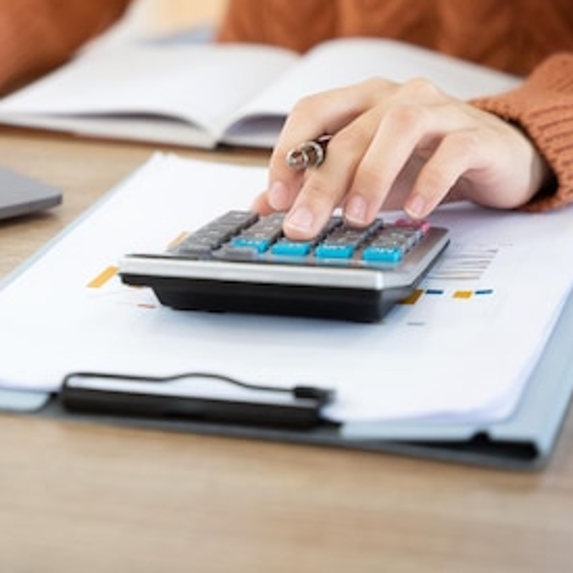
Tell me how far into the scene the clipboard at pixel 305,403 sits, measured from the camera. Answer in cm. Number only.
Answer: 78.2
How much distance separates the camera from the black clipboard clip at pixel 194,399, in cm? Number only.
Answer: 79.2
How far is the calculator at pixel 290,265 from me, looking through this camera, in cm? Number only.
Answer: 84.8
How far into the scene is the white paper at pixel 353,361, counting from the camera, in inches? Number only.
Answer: 32.1
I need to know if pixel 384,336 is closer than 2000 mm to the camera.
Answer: Yes
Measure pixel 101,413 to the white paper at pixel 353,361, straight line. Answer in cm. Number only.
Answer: 8.6
